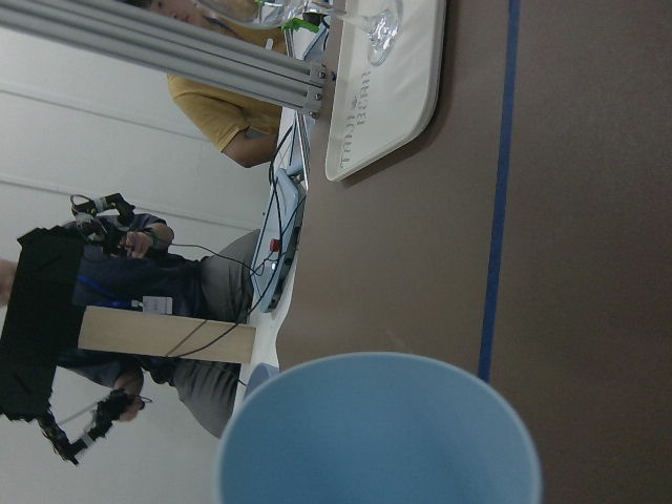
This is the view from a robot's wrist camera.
I want to know how far the point at (53, 154) is from the camera.
Options: 2.232 m | 1.121 m | 3.148 m | 1.582 m
=> 2.232 m
What distance is there between the point at (417, 168) and the point at (27, 83)?
Options: 2.429 m | 3.653 m | 5.493 m
=> 2.429 m
Let me know the depth of the point at (417, 168).
Options: 0.224 m | 0.125 m | 0.070 m | 0.402 m
=> 0.402 m
How far does the camera sit from the point at (438, 311)?
Options: 0.700 m | 1.435 m | 0.341 m | 0.166 m
=> 0.341 m
